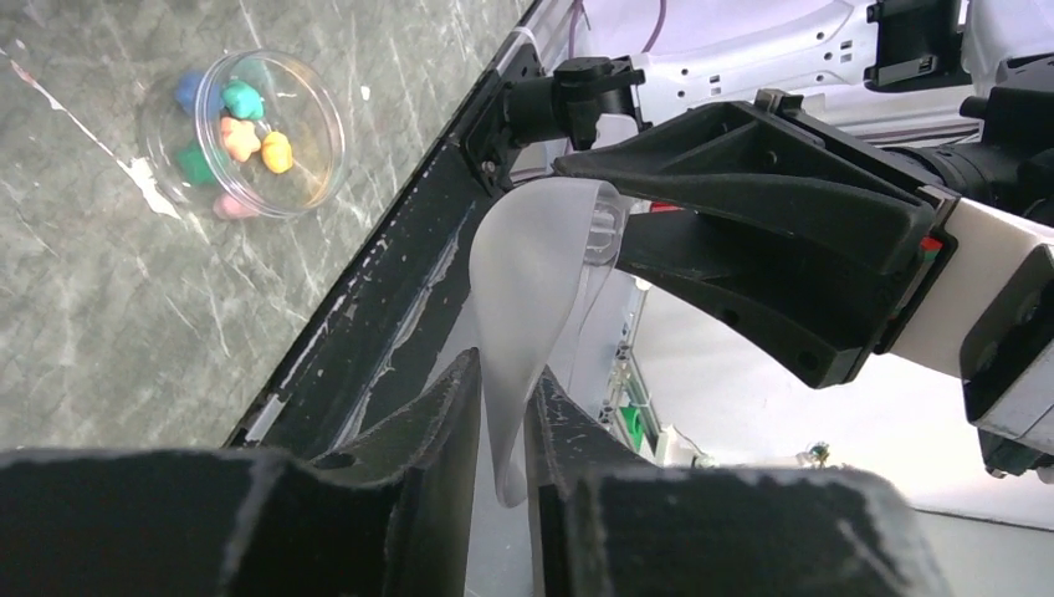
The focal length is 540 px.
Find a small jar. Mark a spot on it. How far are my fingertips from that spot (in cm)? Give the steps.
Where the fingertips would meet: pixel (503, 365), depth ≈ 14.9 cm
Small jar: pixel (203, 179), depth ≈ 29.0 cm
Forward = object depth - fingertip depth = 29.0 - 14.9 = 14.1 cm
Right of the fingertips ≈ -16.9 cm
Down from the fingertips ≈ -8.4 cm
Total distance = √(forward² + right² + down²) = √(14.1² + (-16.9)² + (-8.4)²) = 23.6 cm
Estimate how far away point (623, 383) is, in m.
0.926
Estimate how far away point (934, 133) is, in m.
0.589
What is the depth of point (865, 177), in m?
0.170
